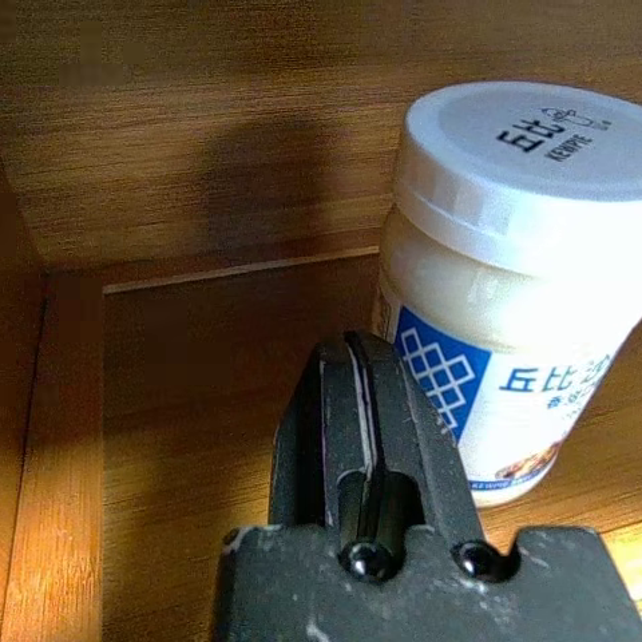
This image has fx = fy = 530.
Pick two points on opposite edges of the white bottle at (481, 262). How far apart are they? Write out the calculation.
Physical size ≈ 5.3 cm
Edge pixels: (390, 214), (625, 339)
Size in pixels = √((625 − 390)² + (339 − 214)²) = 266 px
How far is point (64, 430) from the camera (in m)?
0.165
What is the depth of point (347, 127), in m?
0.201
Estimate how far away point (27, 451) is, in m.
0.159
